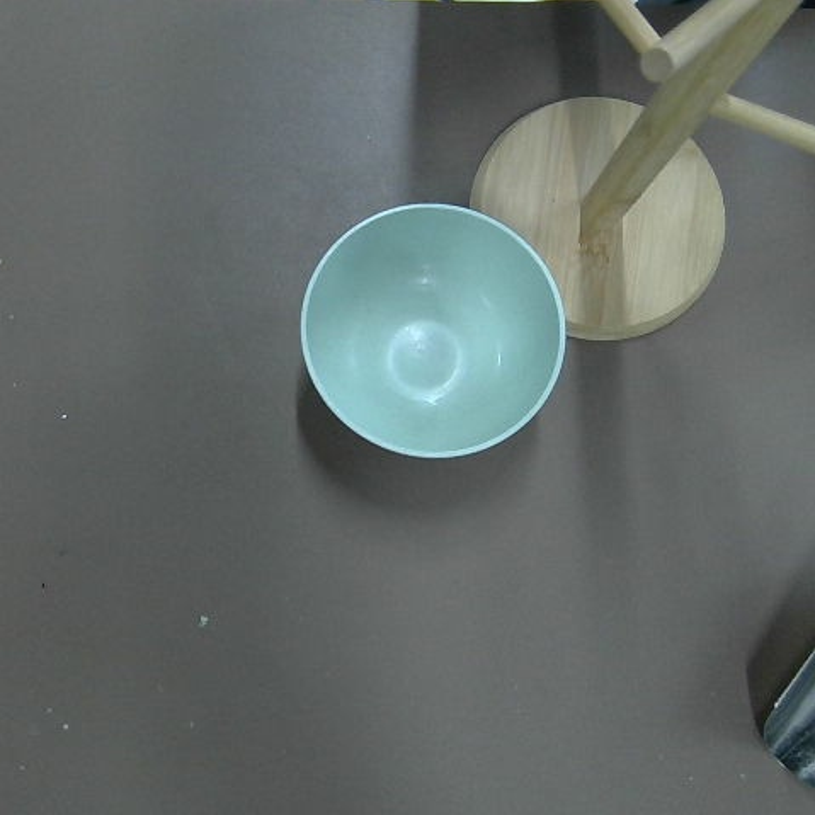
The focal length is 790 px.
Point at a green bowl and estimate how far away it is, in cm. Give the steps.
Position in the image: (434, 322)
Edges: (302, 330), (564, 330)
Size in the image = 564 - 302 = 262 px
True size: about 13.4 cm
Distance = focal length * true size / size in the image = 790 * 13.4 / 262 = 40.4 cm
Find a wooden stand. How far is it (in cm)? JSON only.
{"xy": [601, 181], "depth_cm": 42.1}
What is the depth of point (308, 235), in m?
0.47
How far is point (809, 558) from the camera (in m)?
0.43
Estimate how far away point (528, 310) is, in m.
0.42
